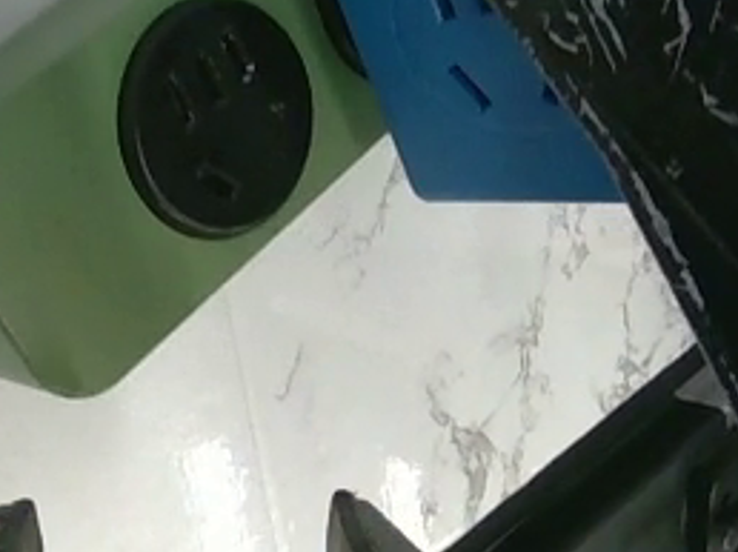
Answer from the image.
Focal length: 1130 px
Estimate depth: the green power strip near x=72, y=201.
Around 6.3 inches.
Depth reading at the spot at x=12, y=238?
Around 6.0 inches.
Is the spot at x=367, y=107 farther from the camera than the spot at x=584, y=104, or is it the other way around?
The spot at x=367, y=107.
Quick one: the spot at x=344, y=110 nearer the lens than the spot at x=313, y=304?
Yep.
